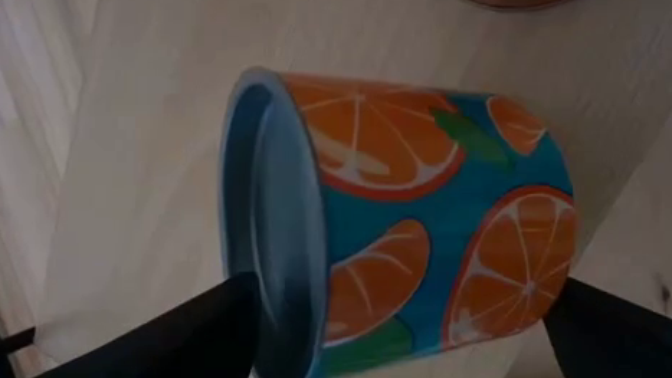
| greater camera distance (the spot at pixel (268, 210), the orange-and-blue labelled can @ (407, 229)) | the spot at pixel (268, 210) |
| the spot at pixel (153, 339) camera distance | 7.1 centimetres |
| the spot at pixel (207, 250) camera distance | 19.6 centimetres |
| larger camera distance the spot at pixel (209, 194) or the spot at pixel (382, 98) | the spot at pixel (209, 194) |
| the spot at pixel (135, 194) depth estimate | 20.6 centimetres |
